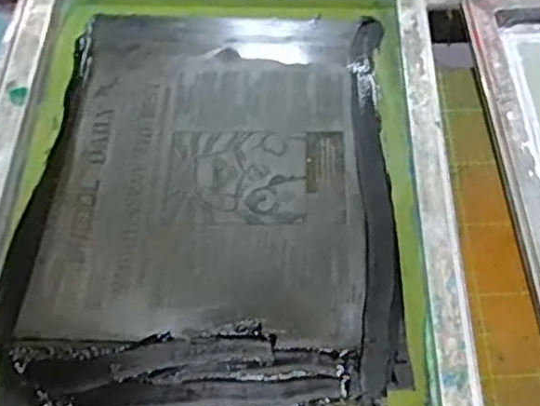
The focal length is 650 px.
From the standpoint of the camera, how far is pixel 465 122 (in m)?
0.900

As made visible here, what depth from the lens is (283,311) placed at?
27.71 inches

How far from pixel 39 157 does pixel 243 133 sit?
23.8cm

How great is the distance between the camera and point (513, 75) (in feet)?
2.887

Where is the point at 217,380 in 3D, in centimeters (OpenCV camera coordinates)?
(-5.0, 17.9, 66.4)

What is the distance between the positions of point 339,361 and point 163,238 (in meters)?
0.254

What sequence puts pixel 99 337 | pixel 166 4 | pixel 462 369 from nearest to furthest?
pixel 462 369, pixel 99 337, pixel 166 4

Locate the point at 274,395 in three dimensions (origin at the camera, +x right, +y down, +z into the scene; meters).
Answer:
(0.006, 0.192, 0.646)

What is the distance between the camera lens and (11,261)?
30.43 inches

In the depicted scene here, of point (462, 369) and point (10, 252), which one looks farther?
point (10, 252)

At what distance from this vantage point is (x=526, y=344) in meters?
0.657

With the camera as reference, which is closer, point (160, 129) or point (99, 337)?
point (99, 337)

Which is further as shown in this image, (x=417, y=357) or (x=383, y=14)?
(x=383, y=14)

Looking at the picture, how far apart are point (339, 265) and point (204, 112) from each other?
0.937ft

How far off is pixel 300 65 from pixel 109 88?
0.249 meters

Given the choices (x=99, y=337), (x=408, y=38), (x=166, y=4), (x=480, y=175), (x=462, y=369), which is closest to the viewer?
(x=462, y=369)

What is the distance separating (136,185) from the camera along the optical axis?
0.827 metres

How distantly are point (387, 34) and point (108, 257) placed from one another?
1.652 feet

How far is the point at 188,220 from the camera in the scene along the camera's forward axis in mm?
794

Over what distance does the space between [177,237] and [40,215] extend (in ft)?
0.509

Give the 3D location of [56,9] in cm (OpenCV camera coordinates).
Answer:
(-27.5, -25.3, 100.4)

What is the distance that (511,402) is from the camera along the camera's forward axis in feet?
2.029

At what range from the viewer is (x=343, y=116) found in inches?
34.23
